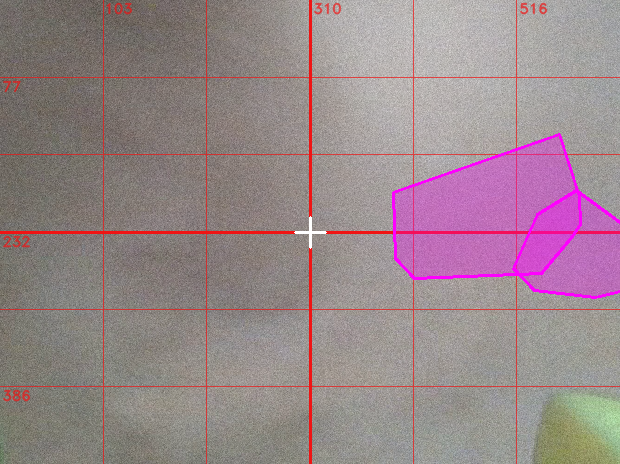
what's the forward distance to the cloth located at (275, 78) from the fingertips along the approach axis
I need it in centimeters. 8.7
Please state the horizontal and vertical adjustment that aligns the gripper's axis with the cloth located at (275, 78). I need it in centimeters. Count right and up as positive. [+0.1, +1.5]
